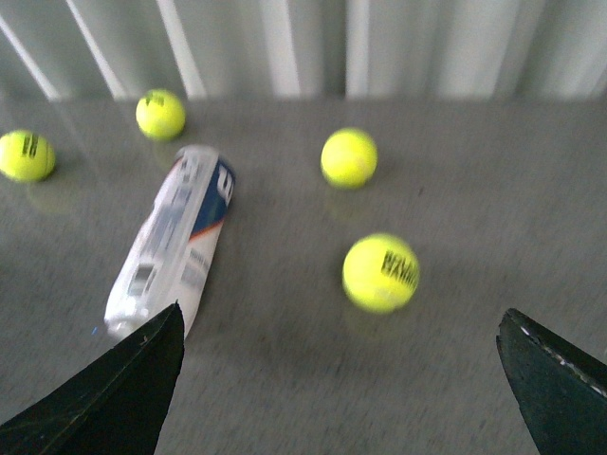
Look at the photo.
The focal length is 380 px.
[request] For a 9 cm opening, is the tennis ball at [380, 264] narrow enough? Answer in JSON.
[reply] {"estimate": true}
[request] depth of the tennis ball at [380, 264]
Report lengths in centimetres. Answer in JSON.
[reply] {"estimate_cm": 32}
